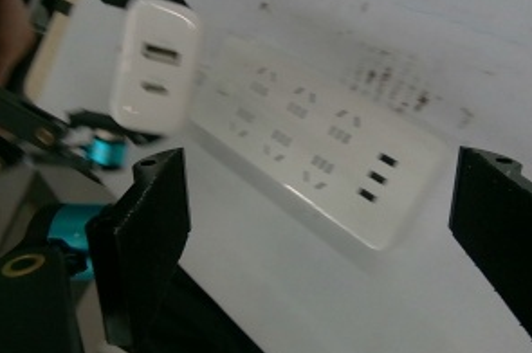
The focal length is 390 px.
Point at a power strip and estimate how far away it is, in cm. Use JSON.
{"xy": [354, 159], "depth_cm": 27.9}
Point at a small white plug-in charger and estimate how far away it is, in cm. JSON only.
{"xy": [150, 98], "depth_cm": 13.8}
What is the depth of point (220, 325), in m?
0.348
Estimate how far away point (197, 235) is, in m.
0.376
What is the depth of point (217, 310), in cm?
35.1
